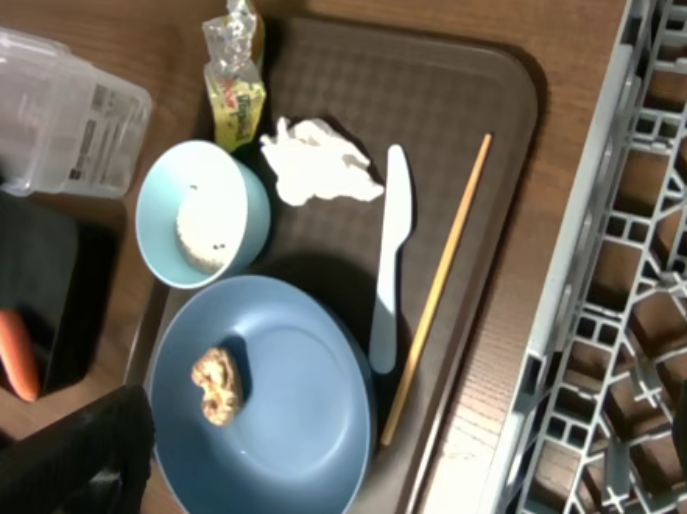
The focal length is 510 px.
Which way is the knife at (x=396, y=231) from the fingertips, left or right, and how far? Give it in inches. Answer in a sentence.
Taken left-right from the claw, the knife at (x=396, y=231) is located 0.7 in left.
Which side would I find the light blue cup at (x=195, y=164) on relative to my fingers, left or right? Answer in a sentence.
In the photo, the light blue cup at (x=195, y=164) is found to the left of the gripper.
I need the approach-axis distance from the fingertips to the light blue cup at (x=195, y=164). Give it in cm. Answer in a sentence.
The approach depth from the fingertips to the light blue cup at (x=195, y=164) is about 34.4 cm.
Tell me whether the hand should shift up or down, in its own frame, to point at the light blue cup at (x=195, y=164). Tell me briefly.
Move down.
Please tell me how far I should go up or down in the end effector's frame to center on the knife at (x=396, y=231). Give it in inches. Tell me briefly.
Move 3.1 in down.
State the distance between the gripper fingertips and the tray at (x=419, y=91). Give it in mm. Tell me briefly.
The tray at (x=419, y=91) lies roughly 329 mm from the fingertips.
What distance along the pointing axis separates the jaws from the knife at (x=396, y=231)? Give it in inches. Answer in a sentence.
The axial distance from the jaws to the knife at (x=396, y=231) is 10.9 in.
